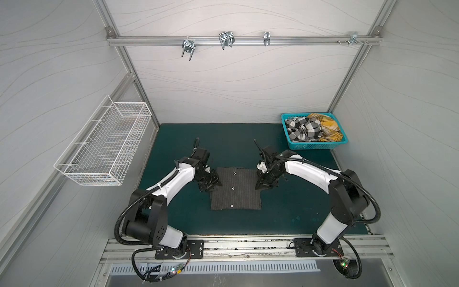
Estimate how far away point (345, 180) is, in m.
0.52
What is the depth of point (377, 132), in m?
0.82
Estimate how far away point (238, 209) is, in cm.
85.7
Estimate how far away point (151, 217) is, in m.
0.43
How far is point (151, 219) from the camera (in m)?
0.43
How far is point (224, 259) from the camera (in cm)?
72.8
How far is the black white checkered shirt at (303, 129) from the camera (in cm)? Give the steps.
Edge pixels: (303, 116), (303, 142)
Physical size ~ 17.0 cm
Apparent size = 142 - 116 = 26 px
Focal length ~ 170 px
Depth = focal length * physical size / apparent size = 170 * 17.0 / 26 = 111.2 cm
